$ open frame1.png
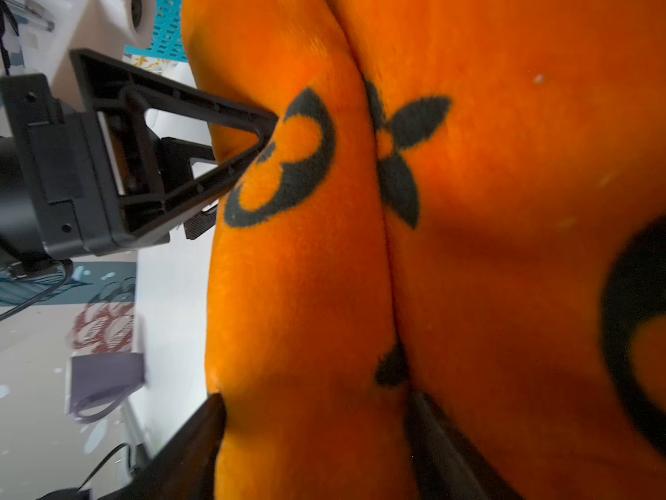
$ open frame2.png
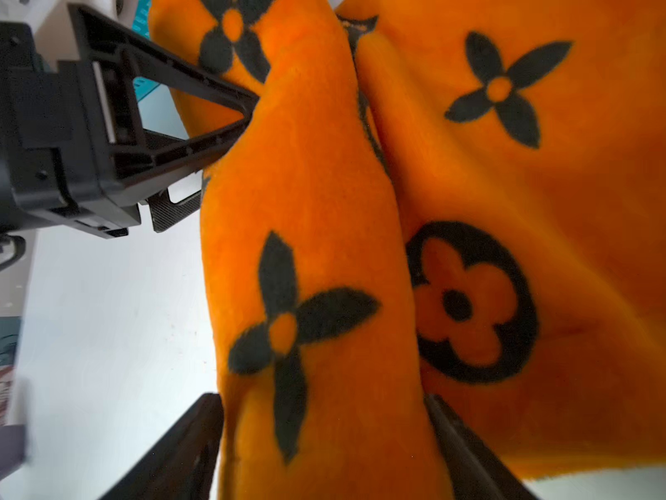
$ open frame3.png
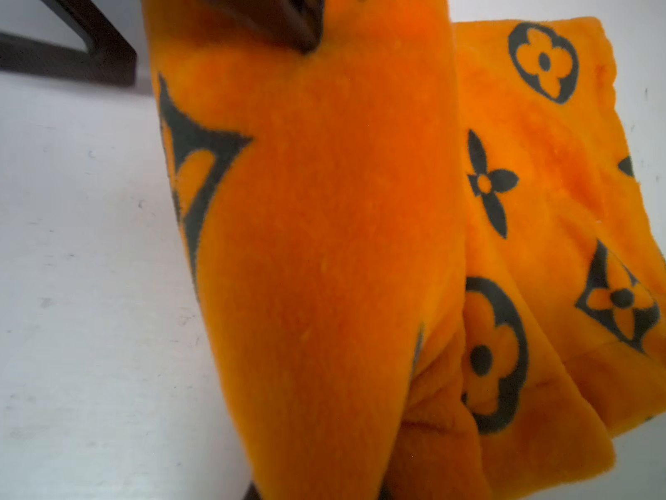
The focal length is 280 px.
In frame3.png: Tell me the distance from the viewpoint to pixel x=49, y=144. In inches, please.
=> approximately 4.5in
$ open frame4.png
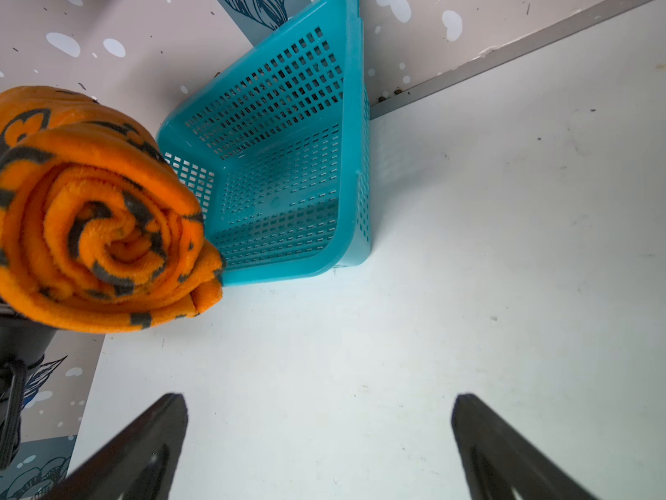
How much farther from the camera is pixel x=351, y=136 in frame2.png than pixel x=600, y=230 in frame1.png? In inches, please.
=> 1.0in
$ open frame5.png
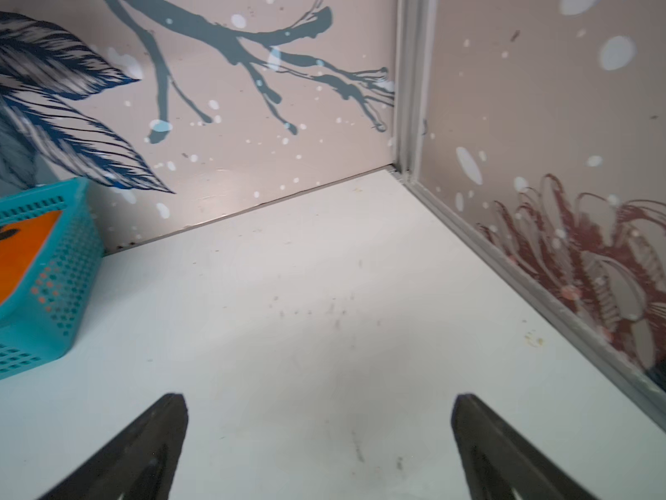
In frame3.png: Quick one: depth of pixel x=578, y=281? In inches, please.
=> approximately 6.0in
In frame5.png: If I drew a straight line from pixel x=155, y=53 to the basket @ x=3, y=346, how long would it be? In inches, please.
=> approximately 14.7in
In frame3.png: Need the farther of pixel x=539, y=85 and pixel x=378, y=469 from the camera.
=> pixel x=539, y=85
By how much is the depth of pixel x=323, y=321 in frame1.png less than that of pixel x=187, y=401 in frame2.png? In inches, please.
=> 5.3in
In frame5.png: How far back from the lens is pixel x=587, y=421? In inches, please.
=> approximately 9.7in
